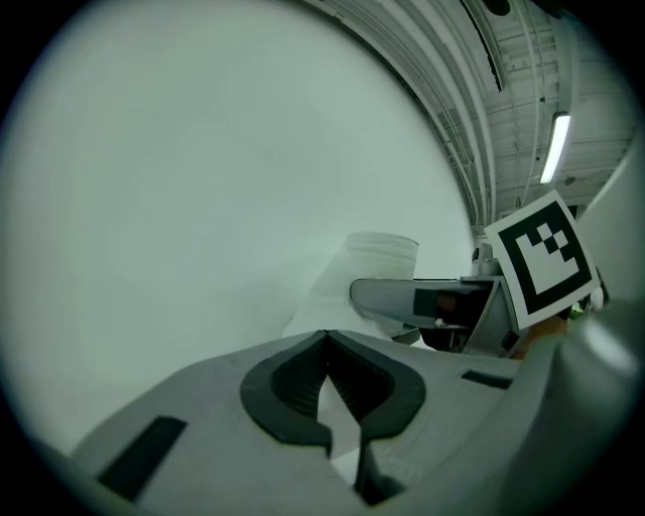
Input: How far is the surface at (317, 224) from me, looking through this camera? A rough figure will do. Spell it out.
Output: twenty-two centimetres
Input: Depth of the surface at (382, 205) from the viewer? A rough figure will do. Spell it out.
Output: thirty-two centimetres
Input: What's the 3D distance the surface at (357, 161) to the surface at (401, 231)? A rough figure will do. Spell it out.
Output: twenty-one centimetres
